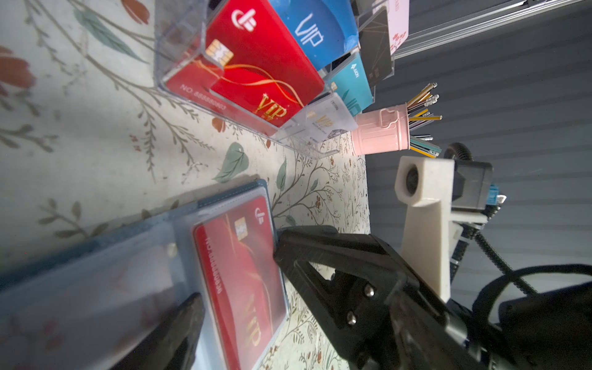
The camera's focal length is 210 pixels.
From this vantage point, how far off is point (179, 162) (centimetres)? Answer in JSON. -> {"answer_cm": 10.2}
distance camera point (211, 83)
(Unit: centimetres) Answer in JSON. -> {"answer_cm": 9.9}
Point (325, 340) is it farther from camera than point (293, 84)? Answer in JSON. -> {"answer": true}
distance camera point (402, 33)
(Unit: centimetres) Answer in JSON. -> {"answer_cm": 21.0}
Is the gap between the camera and point (58, 339) smaller than 3 cm? Answer in JSON. -> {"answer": false}
Looking at this photo, what's the depth of point (60, 315) (centimetres)? Answer in JSON. -> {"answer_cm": 6.4}
